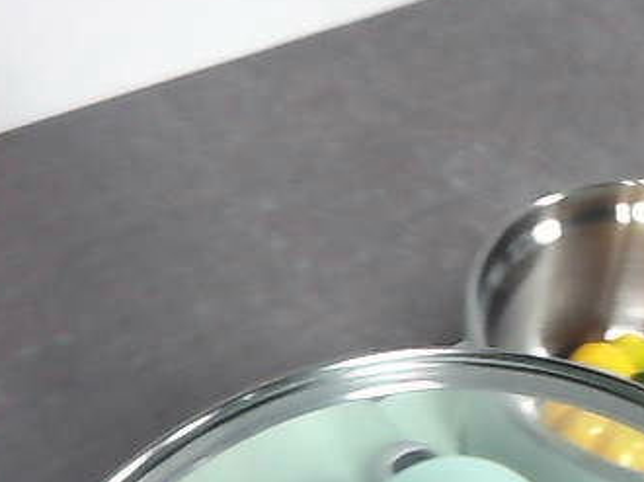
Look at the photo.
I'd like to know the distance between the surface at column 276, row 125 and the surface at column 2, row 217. 191 mm
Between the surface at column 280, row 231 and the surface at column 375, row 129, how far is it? 126 mm
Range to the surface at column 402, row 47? 740 mm
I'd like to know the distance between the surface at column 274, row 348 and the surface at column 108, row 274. 118 mm
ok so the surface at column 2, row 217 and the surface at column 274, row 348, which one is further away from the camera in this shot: The surface at column 2, row 217
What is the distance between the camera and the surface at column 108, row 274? 557 mm
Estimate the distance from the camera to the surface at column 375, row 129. 657 mm
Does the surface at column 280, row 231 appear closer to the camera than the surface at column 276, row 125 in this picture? Yes
